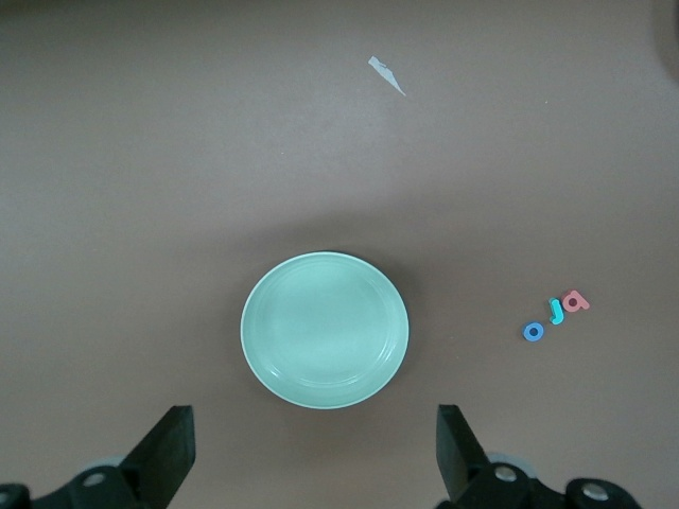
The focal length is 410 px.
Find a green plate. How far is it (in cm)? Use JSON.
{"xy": [324, 323], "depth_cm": 50.7}
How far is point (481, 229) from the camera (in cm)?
49.0
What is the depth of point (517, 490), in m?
0.10
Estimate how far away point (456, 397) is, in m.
0.54
